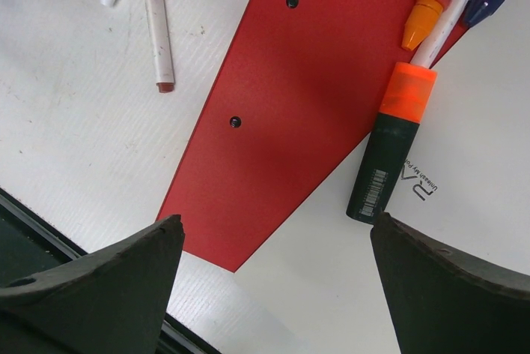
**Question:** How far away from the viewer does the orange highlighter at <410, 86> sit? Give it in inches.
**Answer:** Its depth is about 7.8 in.

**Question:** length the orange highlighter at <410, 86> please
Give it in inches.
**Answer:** I'd put the orange highlighter at <410, 86> at 4.1 in.

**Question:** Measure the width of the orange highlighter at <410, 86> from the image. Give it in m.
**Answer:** Around 0.026 m, I'd say.

